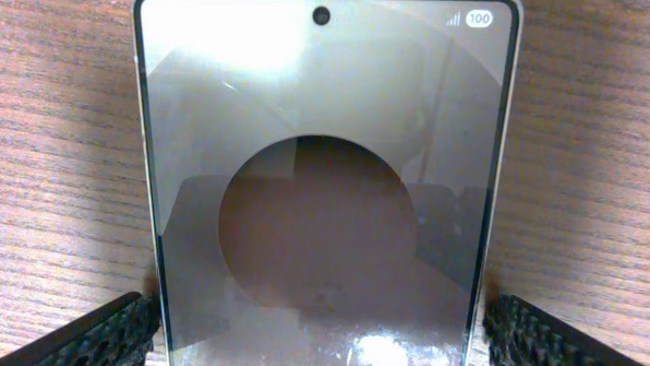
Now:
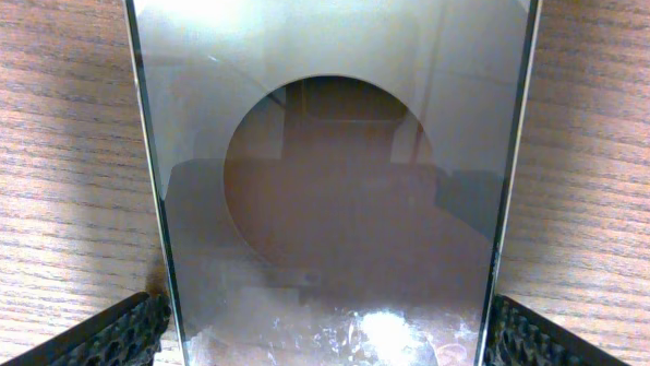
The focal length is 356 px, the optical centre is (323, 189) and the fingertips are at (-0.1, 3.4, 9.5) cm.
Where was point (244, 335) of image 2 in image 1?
[236, 352]
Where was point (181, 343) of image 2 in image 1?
[170, 356]
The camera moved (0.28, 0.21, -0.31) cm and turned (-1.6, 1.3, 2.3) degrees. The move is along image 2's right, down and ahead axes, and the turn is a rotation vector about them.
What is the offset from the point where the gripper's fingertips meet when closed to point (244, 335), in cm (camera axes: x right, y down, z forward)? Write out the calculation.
In image 1: (236, 352)
Lens distortion: too large to triangulate
Estimated depth: about 9.8 cm
Right of the camera = (x - centre x) * depth / focal length = (244 - 323) * 9.8 / 356 = -2.2 cm
Down from the camera = (y - centre y) * depth / focal length = (335 - 189) * 9.8 / 356 = 4.0 cm
From the fingertips = (right, down, depth) - fingertips = (-2.2, 4.0, 9.8) - (-0.1, 3.4, 9.5) = (-2.1, 0.6, 0.3) cm
Is that point where the fingertips would close? maybe
